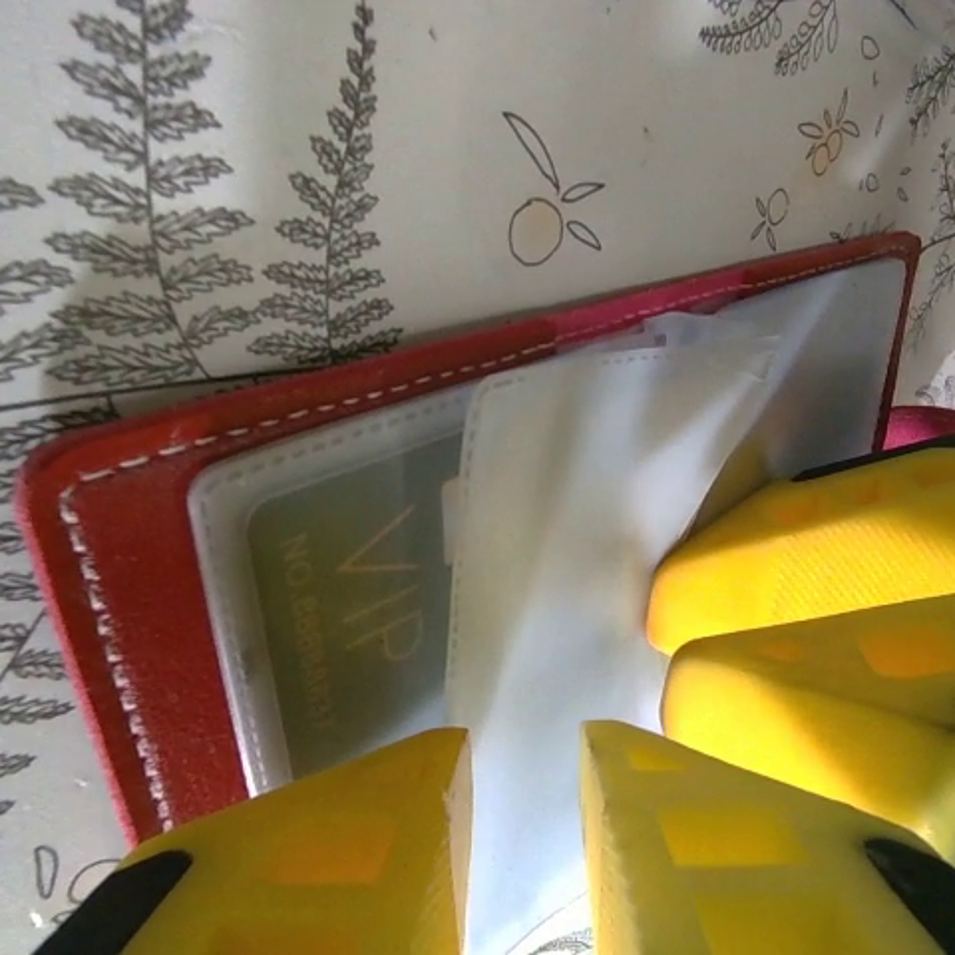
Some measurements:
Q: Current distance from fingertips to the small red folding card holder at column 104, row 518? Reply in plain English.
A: Straight-line range from the fingertips to the small red folding card holder at column 104, row 518: 0.06 m.
